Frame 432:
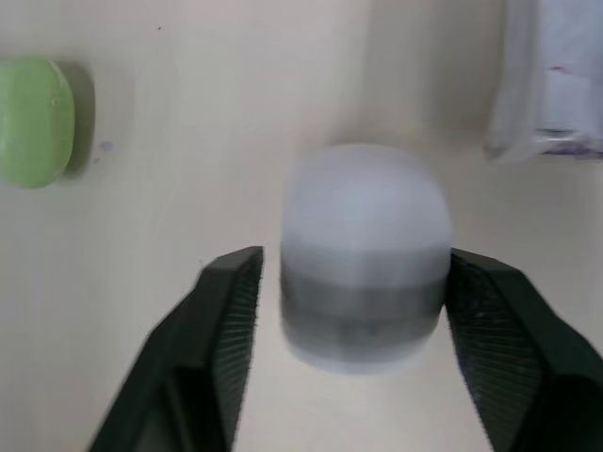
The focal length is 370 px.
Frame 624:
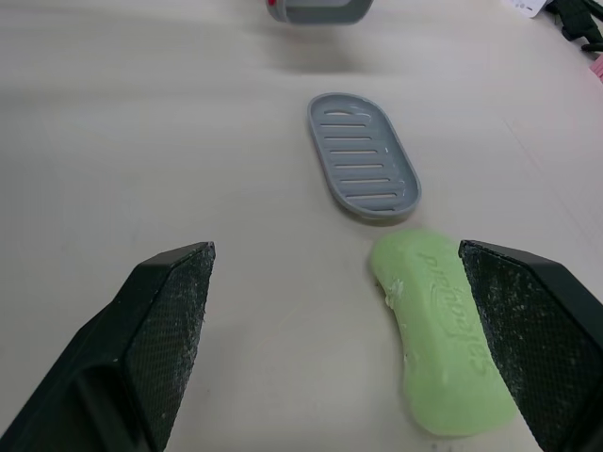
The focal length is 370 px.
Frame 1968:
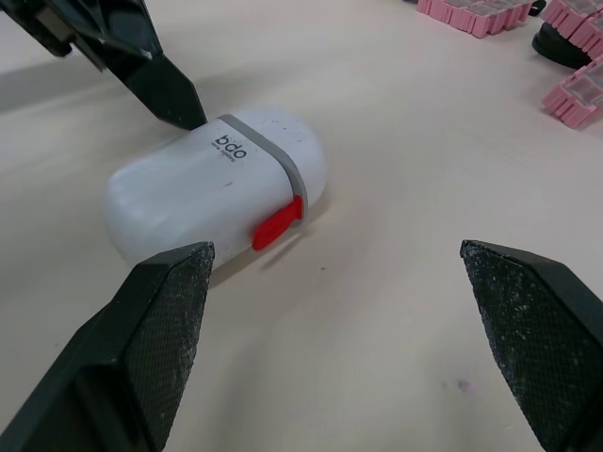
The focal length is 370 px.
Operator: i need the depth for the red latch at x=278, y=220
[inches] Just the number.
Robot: 6.4
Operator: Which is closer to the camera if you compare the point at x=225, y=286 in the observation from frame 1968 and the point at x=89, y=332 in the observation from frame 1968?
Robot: point at x=89, y=332 in the observation from frame 1968
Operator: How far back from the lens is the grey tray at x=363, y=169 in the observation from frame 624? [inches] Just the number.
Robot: 8.2
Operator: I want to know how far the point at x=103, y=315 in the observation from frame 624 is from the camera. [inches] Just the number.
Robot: 2.5
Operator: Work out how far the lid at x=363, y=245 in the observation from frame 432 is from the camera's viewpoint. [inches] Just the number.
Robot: 3.1
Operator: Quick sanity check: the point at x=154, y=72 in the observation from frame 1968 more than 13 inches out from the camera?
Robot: No
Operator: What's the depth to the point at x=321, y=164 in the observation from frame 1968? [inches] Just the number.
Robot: 6.9
